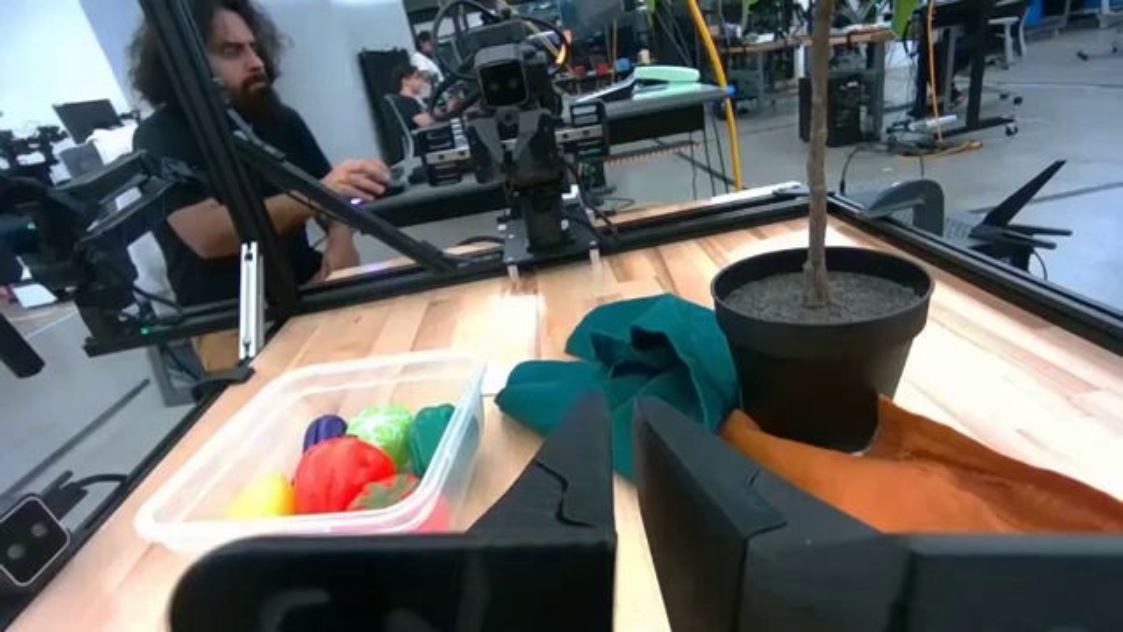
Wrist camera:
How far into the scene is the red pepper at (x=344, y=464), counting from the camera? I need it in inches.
12.7 inches

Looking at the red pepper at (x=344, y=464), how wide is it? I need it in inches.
2.1 inches

